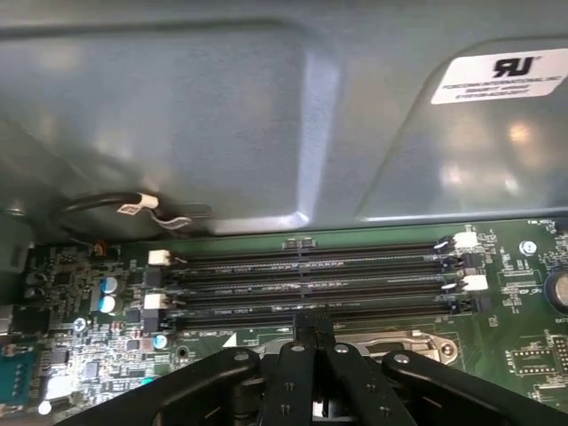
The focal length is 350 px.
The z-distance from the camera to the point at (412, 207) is 16.4 cm.
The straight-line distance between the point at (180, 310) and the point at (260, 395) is 7.5 cm.
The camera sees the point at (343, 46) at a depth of 6.9 cm.
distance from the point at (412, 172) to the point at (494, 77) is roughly 5.0 cm
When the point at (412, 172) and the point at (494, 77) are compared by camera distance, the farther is the point at (412, 172).
